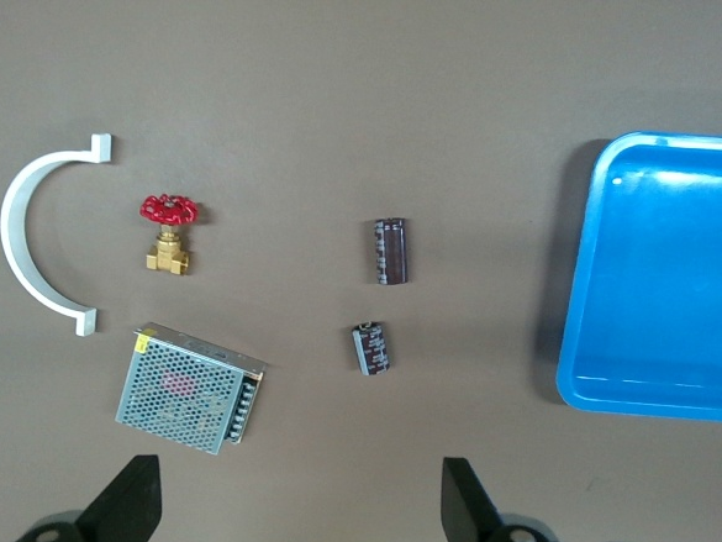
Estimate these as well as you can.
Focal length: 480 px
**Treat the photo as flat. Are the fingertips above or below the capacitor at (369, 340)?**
below

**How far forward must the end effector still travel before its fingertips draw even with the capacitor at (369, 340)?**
30 cm

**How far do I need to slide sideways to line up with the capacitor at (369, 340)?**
5 cm to the right

